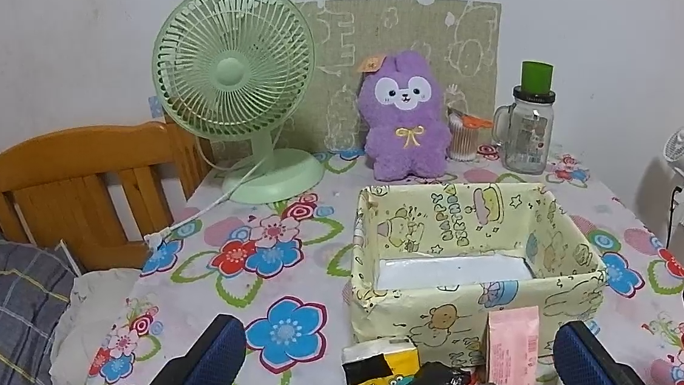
[request] Judging by the image, how wide do you think the purple plush toy at (401, 100) is?
[reply] Approximately 12.4 cm.
[request] For the pink packet at (513, 331) and the pale yellow cartoon-print box at (401, 221), which is farther from the camera?
[reply] The pale yellow cartoon-print box is more distant.
[request] What distance separates the purple plush toy at (401, 100) from the camera?
[reply] 56.9 cm.
